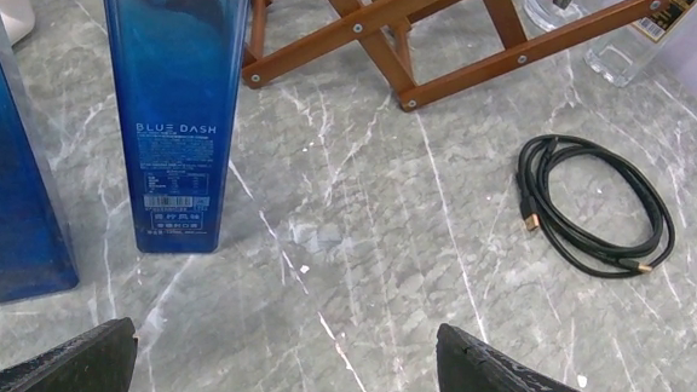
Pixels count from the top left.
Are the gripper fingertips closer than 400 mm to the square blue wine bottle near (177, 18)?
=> yep
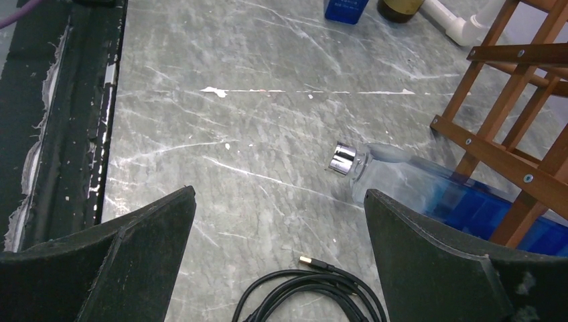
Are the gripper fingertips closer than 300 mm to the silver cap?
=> yep
